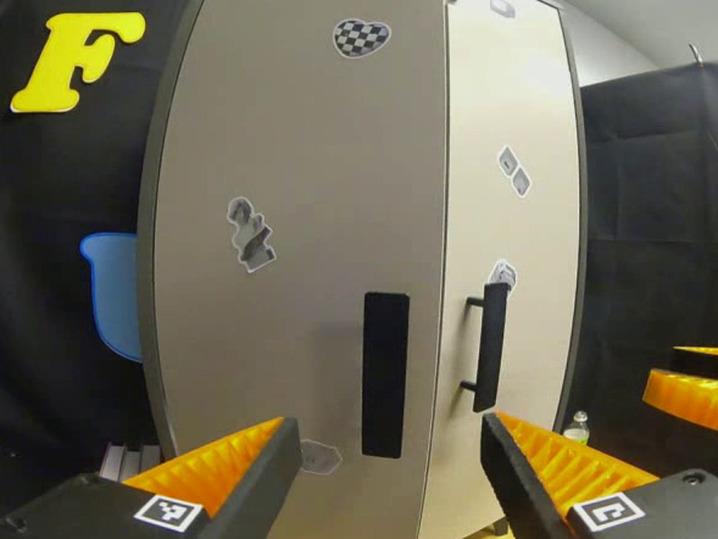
Which is the far one, the surface at (270, 94) or the surface at (639, 95)? The surface at (639, 95).
Work out whether the tall grey shoe cabinet located at (357, 283) or the small bottle located at (578, 424) is the more distant one. The small bottle.
Which is further off, the surface at (543, 340) or the surface at (588, 344)? The surface at (588, 344).
Compute the norm of the vector from the tall grey shoe cabinet located at (357, 283) to the small bottle located at (578, 424). Measure in centimeters. Approximately 77.4 centimetres.
Tell me the distance from the viewpoint to the surface at (634, 382). Measure in centimeters. Approximately 98.4 centimetres.
